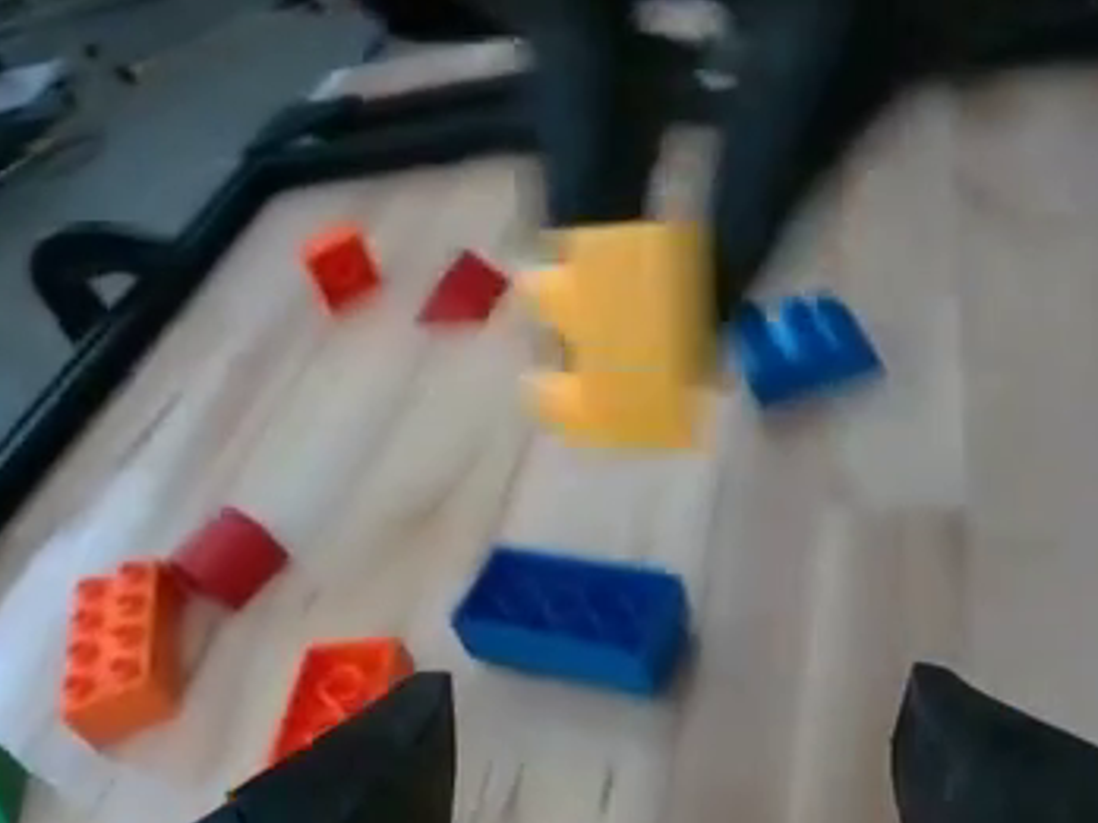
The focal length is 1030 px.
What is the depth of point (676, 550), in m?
0.335
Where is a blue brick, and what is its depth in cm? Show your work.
Location: (572, 616)
Endpoints: (462, 600), (689, 638)
Size in pixels = sqrt((689 - 462)**2 + (638 - 600)**2) = 230 px
Actual size ~ 7.0 cm
Depth = focal length * actual size / size in pixels = 1030 * 7.0 / 230 = 31.3 cm
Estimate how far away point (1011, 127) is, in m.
0.465
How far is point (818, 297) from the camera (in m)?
0.376
